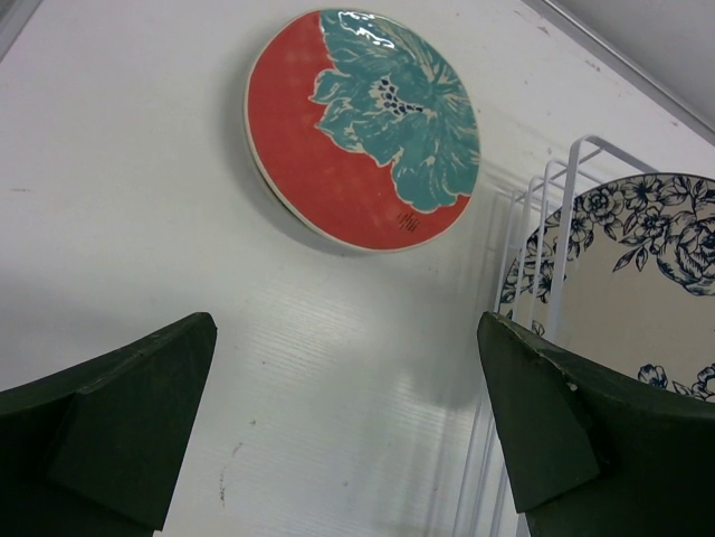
Going by the photo, to move the plate near (x=361, y=122) to where the rack near (x=572, y=176) is, would you go right or left?
a) left
b) right
b
If the gripper were moved 360 millimeters forward, would its fingertips pass beyond the plate near (x=361, y=122)?
a) Yes
b) No
a
After a forward step of 380 millimeters, would the gripper's fingertips sit beyond the rack near (x=572, y=176)?
a) Yes
b) No
a
